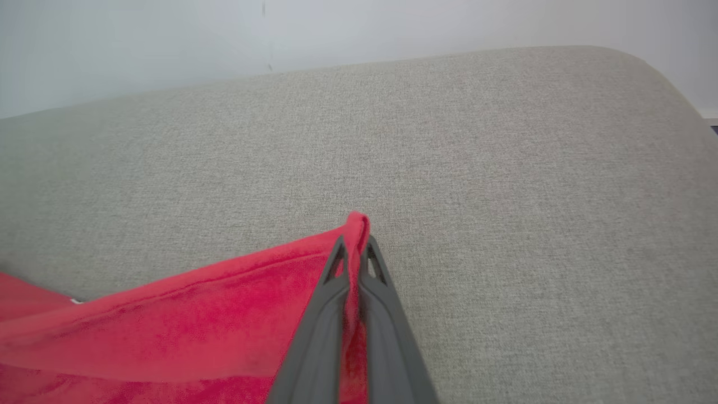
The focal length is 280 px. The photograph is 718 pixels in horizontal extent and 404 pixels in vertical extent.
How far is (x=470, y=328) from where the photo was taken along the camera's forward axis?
0.143m

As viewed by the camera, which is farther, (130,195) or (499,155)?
(130,195)

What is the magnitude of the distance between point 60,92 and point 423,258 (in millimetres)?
806

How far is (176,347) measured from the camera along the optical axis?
14.5 centimetres

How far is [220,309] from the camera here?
0.490 feet

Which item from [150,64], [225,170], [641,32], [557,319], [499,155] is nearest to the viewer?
[557,319]

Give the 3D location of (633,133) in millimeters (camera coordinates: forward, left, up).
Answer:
(196, -204, 67)

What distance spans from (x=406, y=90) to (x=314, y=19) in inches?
10.72

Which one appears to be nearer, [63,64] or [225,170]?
[225,170]

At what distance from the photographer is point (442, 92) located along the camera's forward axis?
0.785ft

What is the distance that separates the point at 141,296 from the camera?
0.507 ft

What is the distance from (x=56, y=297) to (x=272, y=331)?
0.166m

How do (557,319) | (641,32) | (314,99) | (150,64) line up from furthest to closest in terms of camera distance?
(150,64)
(641,32)
(314,99)
(557,319)

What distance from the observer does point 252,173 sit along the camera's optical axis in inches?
8.36

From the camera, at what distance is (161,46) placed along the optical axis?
0.455 meters

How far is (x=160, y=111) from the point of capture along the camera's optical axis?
0.289 metres

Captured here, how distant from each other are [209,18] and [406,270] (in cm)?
50.0

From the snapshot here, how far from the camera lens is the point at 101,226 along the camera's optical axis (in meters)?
0.207

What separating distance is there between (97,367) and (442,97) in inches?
11.71

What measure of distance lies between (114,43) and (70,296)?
501 millimetres

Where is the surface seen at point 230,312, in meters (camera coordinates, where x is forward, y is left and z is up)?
(0.148, 0.069, -0.048)

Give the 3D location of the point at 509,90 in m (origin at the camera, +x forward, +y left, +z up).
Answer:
(0.232, -0.129, 0.114)

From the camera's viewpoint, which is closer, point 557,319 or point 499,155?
point 557,319
